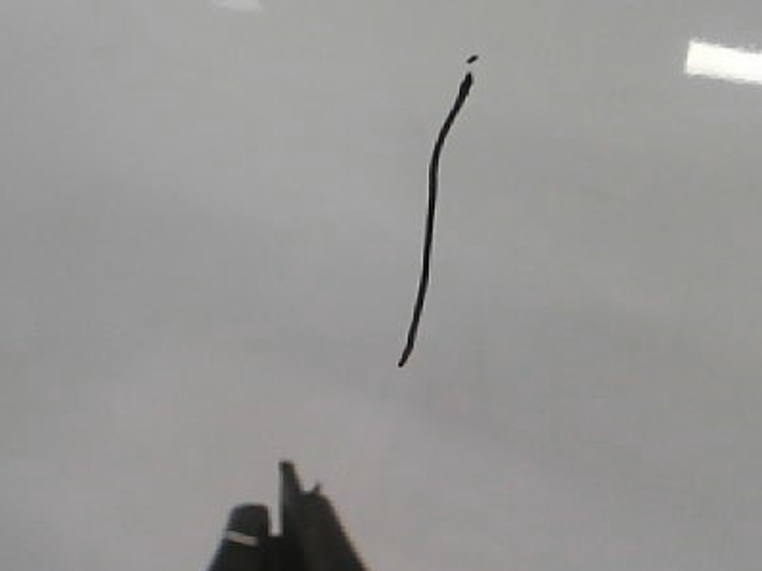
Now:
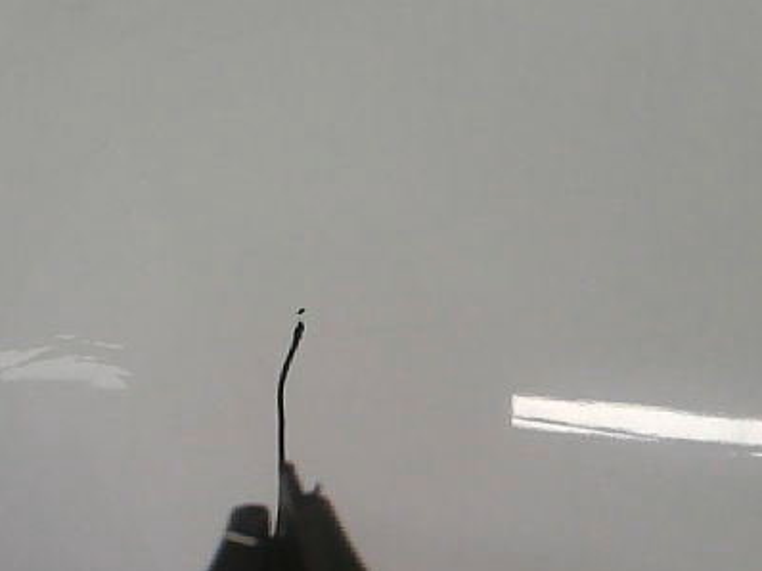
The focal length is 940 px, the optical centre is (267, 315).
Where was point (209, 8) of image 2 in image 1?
out of view
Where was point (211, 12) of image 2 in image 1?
out of view
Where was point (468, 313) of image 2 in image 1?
[702, 77]
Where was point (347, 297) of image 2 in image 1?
[537, 41]
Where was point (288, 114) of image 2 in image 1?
out of view
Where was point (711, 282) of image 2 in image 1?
out of view
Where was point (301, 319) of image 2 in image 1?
[471, 68]
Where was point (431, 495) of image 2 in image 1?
[609, 303]
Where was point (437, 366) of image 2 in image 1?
[645, 146]
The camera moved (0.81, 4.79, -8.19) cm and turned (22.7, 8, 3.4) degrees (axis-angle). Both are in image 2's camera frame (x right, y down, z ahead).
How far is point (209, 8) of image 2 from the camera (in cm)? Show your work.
In image 1: out of view, so can't triangulate
Depth by eye ≈ 50.0 cm
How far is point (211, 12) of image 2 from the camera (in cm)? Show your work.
In image 1: out of view, so can't triangulate
Depth by eye ≈ 49.9 cm
